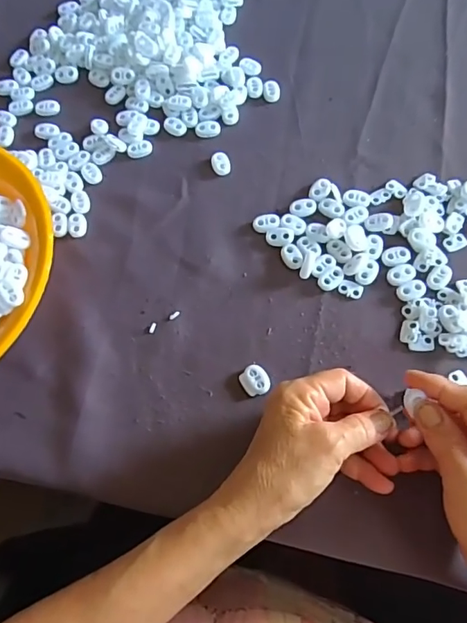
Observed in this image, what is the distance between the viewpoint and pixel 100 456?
343mm

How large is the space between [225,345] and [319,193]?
15.6 centimetres

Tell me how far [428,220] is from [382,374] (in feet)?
0.449

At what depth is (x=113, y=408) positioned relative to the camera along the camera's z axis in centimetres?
35.6

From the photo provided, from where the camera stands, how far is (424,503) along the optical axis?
320mm

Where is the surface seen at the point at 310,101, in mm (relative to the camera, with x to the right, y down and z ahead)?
(74, -200, 464)

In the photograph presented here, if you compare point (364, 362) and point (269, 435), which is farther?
point (364, 362)

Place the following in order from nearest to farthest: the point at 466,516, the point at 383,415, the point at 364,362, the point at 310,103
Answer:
the point at 466,516
the point at 383,415
the point at 364,362
the point at 310,103

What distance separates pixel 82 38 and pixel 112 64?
4.9cm

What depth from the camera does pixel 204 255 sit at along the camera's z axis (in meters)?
0.403

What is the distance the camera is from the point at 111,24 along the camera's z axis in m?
0.492

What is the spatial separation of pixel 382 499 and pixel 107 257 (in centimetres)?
27.8

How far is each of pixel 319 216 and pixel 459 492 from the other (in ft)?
0.761

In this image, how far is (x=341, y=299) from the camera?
15.06 inches

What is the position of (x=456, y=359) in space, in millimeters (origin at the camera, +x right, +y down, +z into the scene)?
(165, 35, 360)

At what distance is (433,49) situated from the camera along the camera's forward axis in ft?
1.574

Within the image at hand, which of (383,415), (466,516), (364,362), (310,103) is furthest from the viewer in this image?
(310,103)

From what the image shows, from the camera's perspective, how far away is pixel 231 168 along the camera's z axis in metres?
0.434

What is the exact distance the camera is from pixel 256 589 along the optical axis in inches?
13.74

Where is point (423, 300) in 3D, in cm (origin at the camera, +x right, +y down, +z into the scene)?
(14.7, -0.9, 37.7)

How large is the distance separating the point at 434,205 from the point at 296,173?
119 mm

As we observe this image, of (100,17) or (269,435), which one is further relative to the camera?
(100,17)
